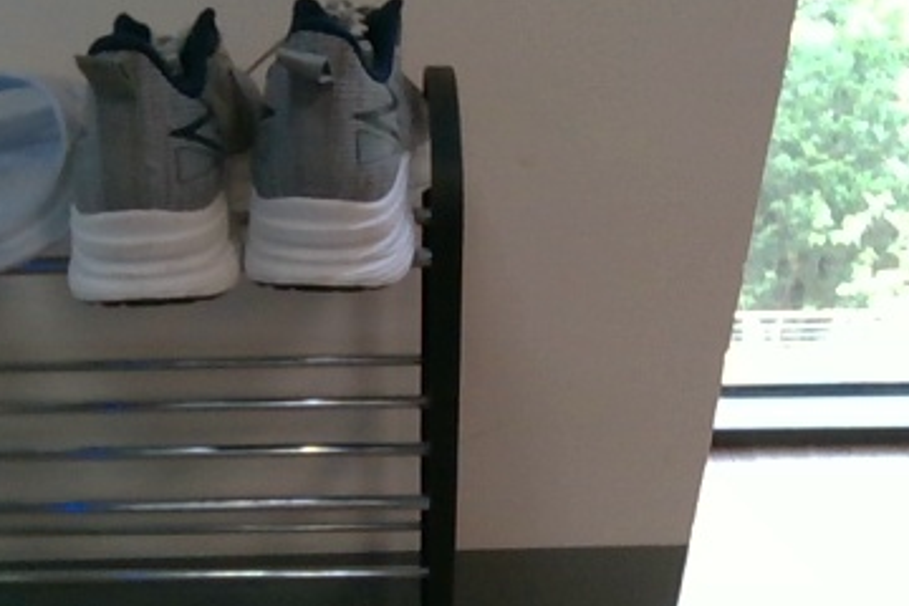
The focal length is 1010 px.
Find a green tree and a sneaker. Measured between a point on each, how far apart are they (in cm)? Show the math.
Green tree: at (857, 225), depth: about 123.5 cm
Sneaker: at (172, 107), depth: about 45.3 cm
Difference across the image: about 68.4 cm
Depth difference = 123.5 - 45.3 = 78.2 cm
Total distance = sqrt(difference across the image^2 + depth difference^2) = sqrt(68.4^2 + 78.2^2) = 103.9 cm
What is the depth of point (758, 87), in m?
0.630
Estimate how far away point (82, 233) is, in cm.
47.1
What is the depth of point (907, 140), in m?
1.173
